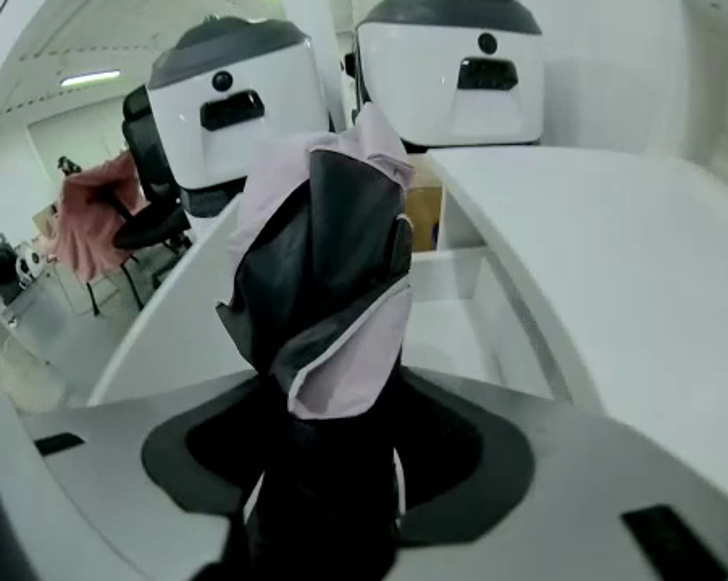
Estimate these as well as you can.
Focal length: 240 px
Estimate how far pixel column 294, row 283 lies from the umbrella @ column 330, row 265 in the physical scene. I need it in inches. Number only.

0.5

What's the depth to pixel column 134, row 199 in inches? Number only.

44.2

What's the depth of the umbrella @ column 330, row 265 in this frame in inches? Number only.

3.2

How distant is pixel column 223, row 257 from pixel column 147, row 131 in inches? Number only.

64.2

